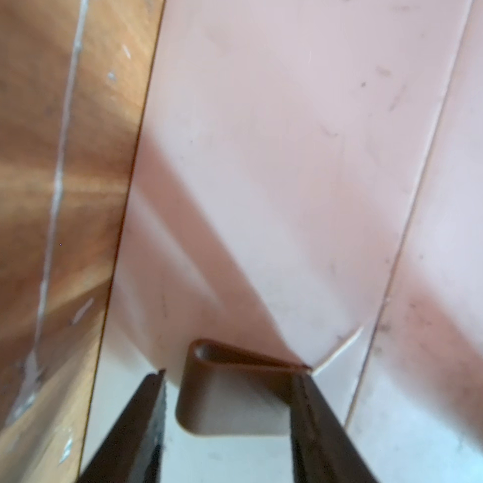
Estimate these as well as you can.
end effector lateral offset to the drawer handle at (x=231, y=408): Right 2 mm
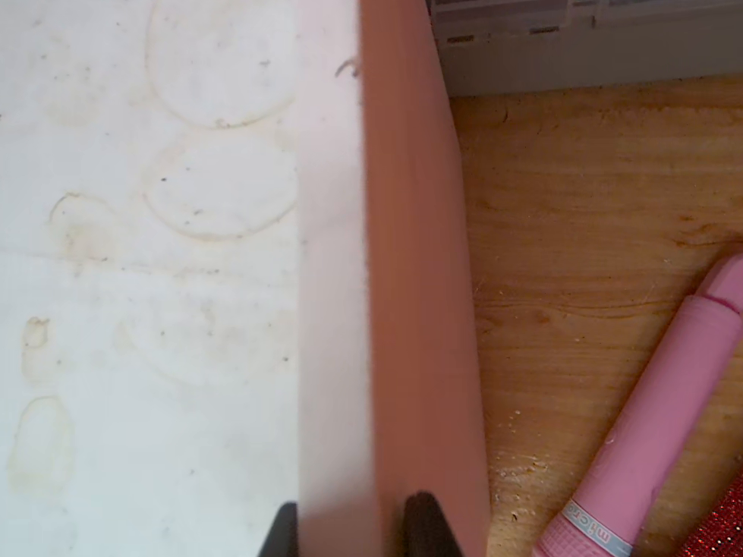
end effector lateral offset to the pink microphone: Right 163 mm
